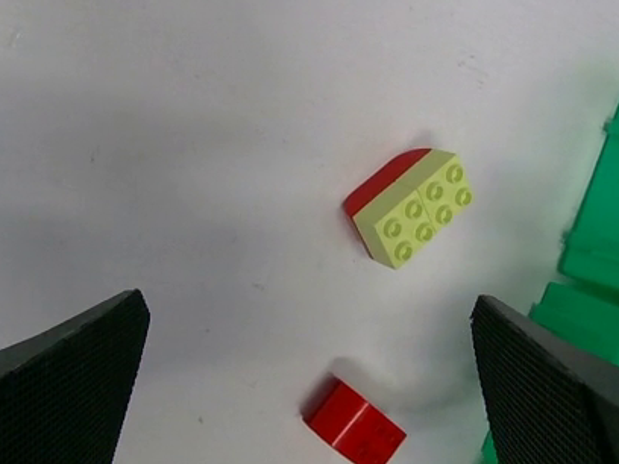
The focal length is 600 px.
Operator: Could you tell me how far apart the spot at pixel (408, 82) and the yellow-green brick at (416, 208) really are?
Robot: 75 mm
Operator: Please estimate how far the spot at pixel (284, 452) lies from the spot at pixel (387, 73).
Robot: 225 mm
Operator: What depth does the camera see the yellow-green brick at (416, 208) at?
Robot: 305 mm
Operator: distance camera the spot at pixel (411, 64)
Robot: 327 mm
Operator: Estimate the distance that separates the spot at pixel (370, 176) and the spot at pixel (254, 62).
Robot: 94 mm
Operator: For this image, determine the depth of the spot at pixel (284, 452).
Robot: 350 mm
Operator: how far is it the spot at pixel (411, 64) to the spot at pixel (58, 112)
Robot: 186 mm
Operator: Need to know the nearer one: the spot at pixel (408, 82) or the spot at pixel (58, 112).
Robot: the spot at pixel (58, 112)
